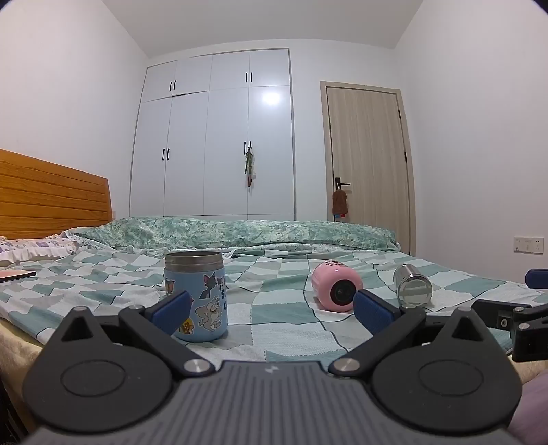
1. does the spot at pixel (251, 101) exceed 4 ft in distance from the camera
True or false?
True.
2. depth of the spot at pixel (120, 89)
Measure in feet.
The camera is 6.6 ft from the spot at pixel (120, 89).
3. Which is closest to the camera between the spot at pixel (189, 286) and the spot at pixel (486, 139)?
The spot at pixel (189, 286) is closer.
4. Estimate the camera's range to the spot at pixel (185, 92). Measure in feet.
That's 7.8 ft.
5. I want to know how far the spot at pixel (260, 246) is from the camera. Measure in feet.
About 3.7 ft from the camera.
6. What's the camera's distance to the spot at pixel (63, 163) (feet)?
The spot at pixel (63, 163) sits about 4.6 ft away.
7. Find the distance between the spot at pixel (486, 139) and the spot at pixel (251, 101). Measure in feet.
They're about 7.0 ft apart.
